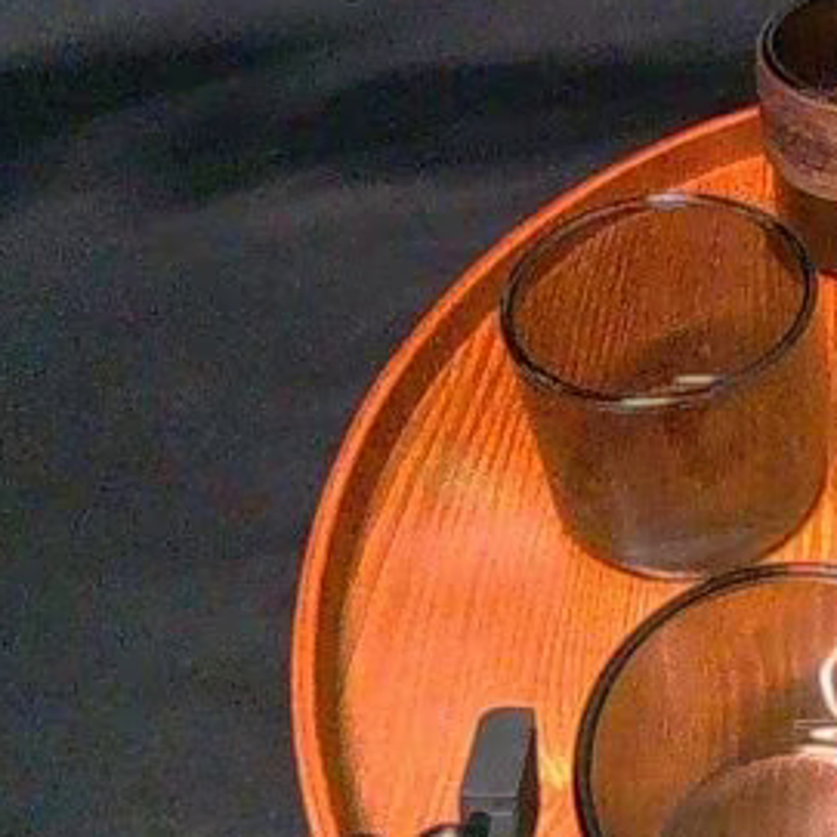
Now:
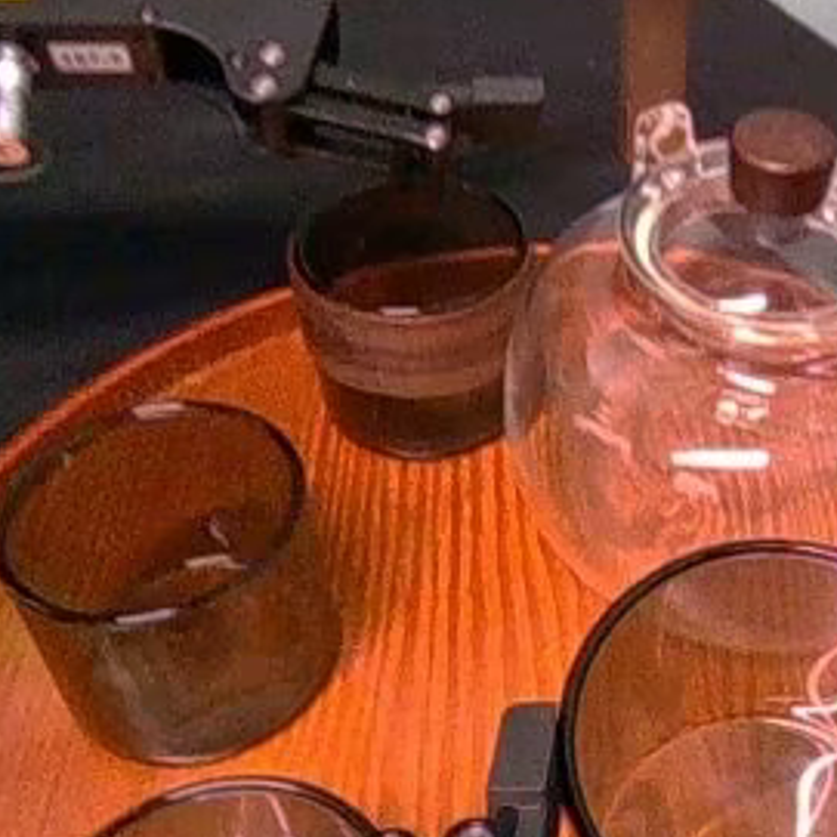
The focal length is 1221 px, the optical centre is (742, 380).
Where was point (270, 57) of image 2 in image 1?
out of view
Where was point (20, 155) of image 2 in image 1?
out of view
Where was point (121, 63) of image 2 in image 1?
out of view
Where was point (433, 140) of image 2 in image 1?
out of view
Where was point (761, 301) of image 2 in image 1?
out of view
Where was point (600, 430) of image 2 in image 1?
out of view
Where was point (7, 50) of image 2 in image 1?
out of view
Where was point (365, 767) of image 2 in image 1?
out of view
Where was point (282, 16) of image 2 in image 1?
out of view
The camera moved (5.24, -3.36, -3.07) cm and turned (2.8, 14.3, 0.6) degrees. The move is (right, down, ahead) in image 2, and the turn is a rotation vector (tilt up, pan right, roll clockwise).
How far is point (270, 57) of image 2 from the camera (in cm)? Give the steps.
Match in image 1: out of view, so can't triangulate
Depth ≈ 30.3 cm
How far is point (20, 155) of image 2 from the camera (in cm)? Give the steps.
Match in image 1: out of view, so can't triangulate
Depth ≈ 28.9 cm
